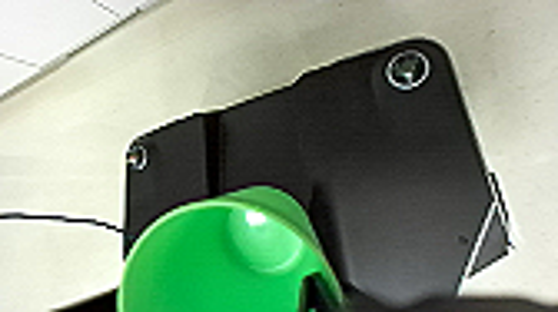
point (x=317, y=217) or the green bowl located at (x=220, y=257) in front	the green bowl located at (x=220, y=257)
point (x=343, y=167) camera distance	17 inches
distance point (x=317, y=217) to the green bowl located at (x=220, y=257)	10 inches
